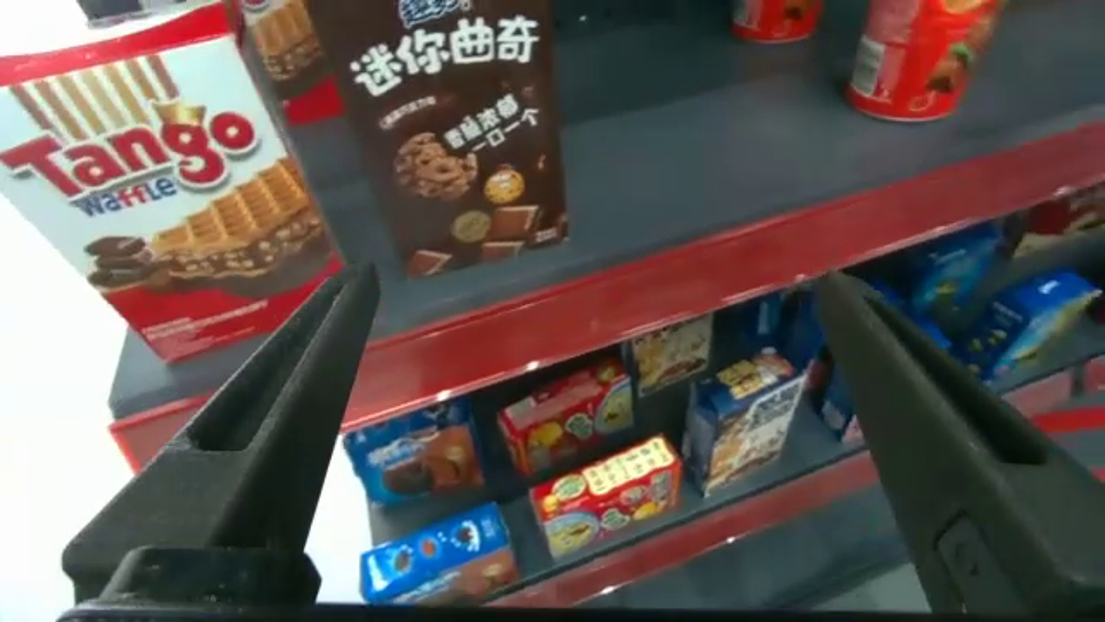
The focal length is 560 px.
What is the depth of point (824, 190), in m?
0.330
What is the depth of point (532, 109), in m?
0.240
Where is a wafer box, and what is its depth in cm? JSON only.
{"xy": [164, 173], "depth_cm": 20.7}
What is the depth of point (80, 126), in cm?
18.6
